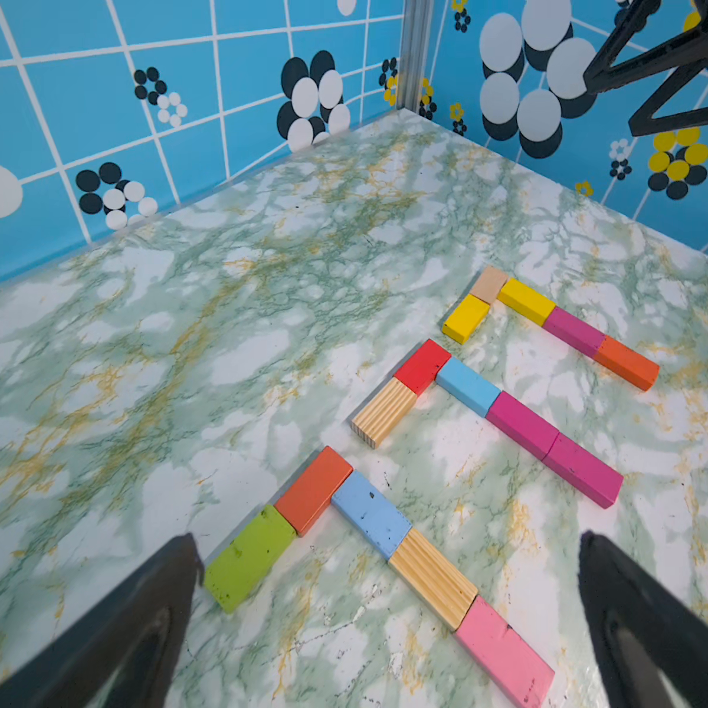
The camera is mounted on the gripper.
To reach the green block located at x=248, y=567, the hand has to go left.
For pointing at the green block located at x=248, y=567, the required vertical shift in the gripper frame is down.
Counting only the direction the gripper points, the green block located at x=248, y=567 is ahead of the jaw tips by 0.11 m.
